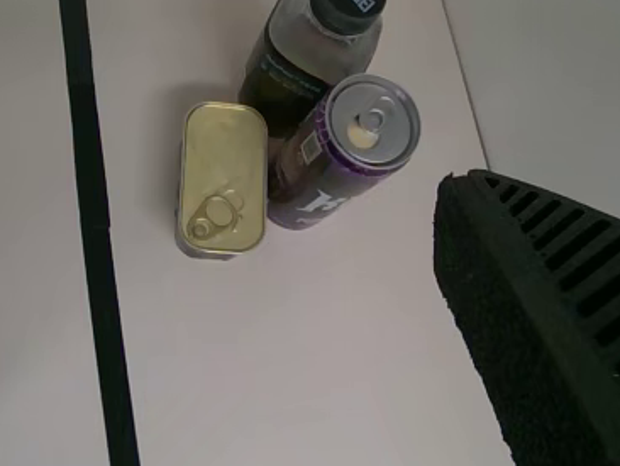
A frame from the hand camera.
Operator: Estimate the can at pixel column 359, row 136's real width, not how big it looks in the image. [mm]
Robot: Roughly 53 millimetres
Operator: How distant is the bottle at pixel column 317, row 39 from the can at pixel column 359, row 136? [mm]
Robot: Roughly 66 millimetres
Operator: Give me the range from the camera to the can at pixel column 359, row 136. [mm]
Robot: Roughly 352 millimetres
